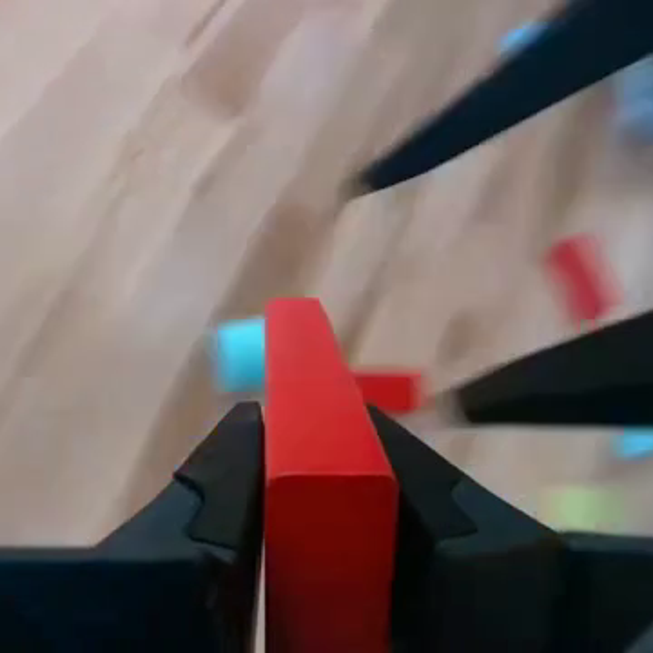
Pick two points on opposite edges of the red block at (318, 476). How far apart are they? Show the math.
Real span ≈ 1.5 cm
Opposite edges: (265, 476), (392, 476)
Span in pixels = 392 − 265 = 127 px
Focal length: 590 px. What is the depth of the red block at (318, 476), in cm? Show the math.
Depth = focal length × real span / span in pixels = 590 × 1.5 / 127 = 7.0 cm
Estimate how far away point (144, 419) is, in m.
0.290
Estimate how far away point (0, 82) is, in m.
0.288
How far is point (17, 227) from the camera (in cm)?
27.9
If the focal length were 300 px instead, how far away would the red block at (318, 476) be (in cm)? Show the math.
Depth = focal length × real span / span in pixels = 300 × 1.5 / 127 = 3.5 cm
